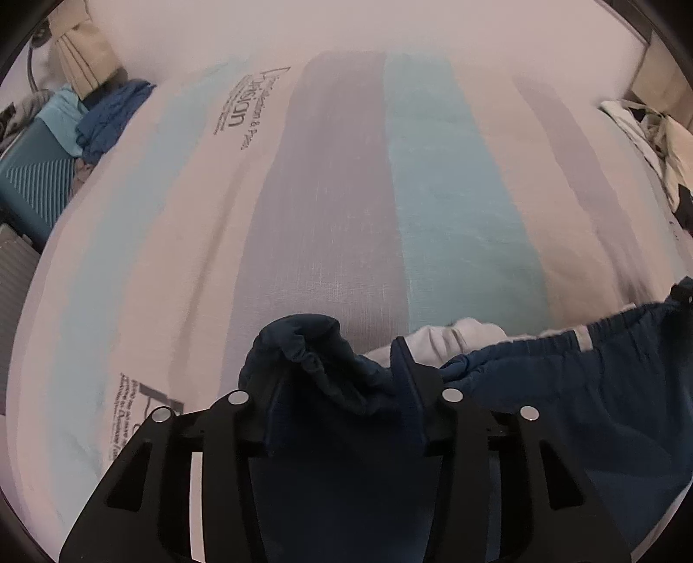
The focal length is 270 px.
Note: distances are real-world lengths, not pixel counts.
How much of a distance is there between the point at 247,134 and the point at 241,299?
24.9cm

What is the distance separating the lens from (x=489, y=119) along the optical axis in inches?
12.58

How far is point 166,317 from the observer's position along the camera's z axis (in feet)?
0.688

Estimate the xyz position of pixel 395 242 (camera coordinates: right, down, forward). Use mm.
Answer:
(47, -39, 240)

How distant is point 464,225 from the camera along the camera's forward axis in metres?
0.248

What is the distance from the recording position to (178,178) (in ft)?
0.957

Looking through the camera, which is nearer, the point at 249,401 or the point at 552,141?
the point at 249,401

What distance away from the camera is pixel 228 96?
36.6 cm

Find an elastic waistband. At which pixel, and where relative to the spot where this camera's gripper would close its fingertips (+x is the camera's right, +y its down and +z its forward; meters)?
(542, 346), offset (0.150, 0.012, 0.027)

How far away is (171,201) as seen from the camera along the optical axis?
274 mm

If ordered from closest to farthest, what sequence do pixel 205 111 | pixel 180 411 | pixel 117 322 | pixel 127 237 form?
pixel 180 411, pixel 117 322, pixel 127 237, pixel 205 111

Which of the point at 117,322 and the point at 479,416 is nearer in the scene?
the point at 479,416

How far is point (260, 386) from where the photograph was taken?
0.084m

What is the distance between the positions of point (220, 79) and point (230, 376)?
58.7 cm

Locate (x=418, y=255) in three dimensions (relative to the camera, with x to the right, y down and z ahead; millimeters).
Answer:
(67, -27, 235)

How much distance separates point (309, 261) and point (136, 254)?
0.217 m

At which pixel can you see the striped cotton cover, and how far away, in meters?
(329, 225), 0.248 meters

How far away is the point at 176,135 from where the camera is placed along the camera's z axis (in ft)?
1.112

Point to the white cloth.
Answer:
[455,338]

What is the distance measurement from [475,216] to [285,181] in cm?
21.0
